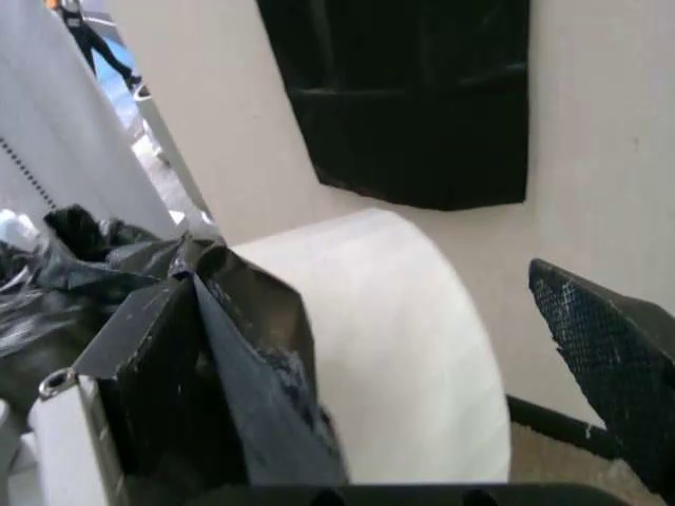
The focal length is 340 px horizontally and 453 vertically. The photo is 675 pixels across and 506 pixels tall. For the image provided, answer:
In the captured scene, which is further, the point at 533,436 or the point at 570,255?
the point at 533,436

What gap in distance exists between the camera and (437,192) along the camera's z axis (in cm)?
41.3

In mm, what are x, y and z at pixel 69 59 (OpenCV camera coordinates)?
(-846, -471, 1098)

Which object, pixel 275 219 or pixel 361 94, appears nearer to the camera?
pixel 361 94

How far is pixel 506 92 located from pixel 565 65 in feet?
0.17

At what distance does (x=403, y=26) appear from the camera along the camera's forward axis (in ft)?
1.11

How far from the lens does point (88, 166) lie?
45.86 inches

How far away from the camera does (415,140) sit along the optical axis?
396mm

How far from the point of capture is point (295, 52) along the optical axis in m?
0.43

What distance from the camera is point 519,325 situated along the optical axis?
0.51 meters

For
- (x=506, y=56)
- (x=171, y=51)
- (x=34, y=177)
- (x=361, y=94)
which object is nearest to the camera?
(x=506, y=56)

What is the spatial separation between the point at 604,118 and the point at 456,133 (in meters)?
0.13

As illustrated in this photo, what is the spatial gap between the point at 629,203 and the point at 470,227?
16.7 centimetres

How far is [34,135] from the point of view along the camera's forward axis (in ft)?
3.43

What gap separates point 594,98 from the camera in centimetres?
31.2

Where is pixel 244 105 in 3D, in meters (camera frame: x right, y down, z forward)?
(-0.146, -0.187, 0.577)

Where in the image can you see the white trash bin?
(397, 338)

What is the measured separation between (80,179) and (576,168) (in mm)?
1370
